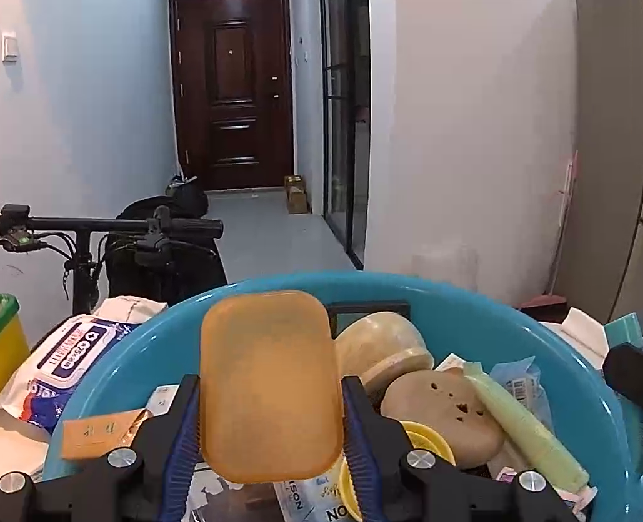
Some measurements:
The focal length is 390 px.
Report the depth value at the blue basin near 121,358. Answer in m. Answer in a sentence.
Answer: The blue basin near 121,358 appears at a camera distance of 0.22 meters.
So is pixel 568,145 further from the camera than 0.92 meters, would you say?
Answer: yes
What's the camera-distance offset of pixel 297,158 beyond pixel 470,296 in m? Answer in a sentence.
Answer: The distance from the camera to pixel 297,158 exceeds that to pixel 470,296 by 3.48 meters.
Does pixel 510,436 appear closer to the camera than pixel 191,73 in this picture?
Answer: yes
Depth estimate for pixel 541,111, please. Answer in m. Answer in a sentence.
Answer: Pixel 541,111 sits 1.37 meters from the camera.
